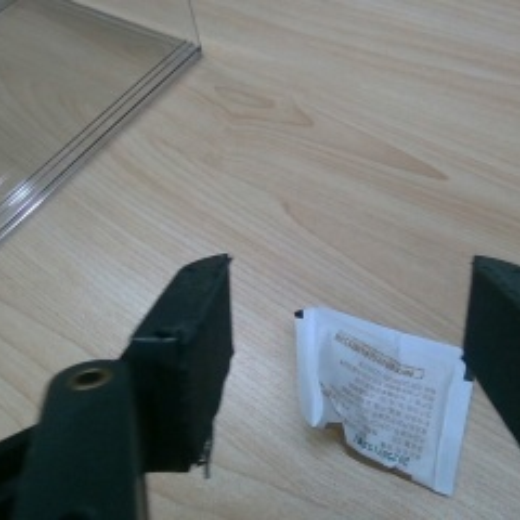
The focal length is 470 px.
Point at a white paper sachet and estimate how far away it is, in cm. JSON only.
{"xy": [384, 384], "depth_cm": 16.4}
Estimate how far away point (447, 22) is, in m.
0.278
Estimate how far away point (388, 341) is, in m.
0.173
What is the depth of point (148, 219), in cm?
21.1
